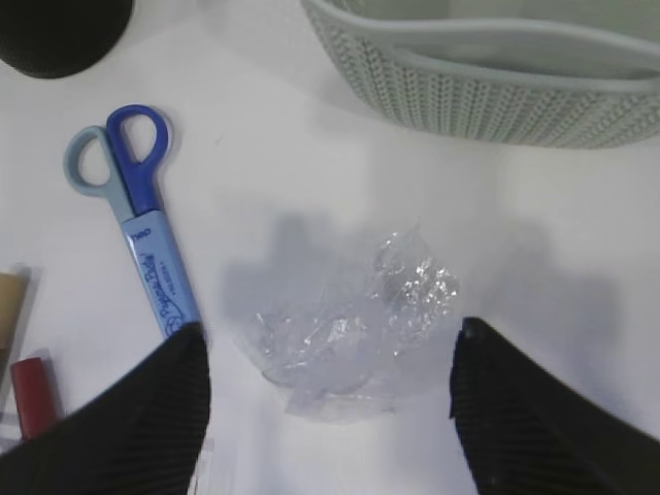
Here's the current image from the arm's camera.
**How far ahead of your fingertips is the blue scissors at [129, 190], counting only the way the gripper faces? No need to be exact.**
5in

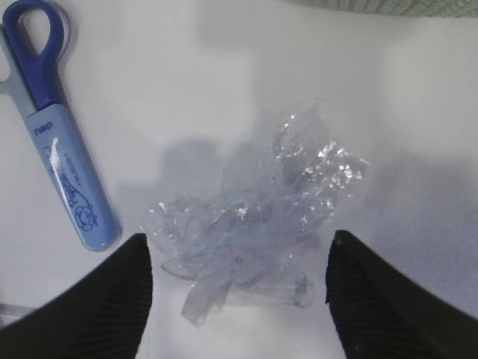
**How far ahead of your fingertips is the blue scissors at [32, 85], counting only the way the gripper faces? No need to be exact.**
3in

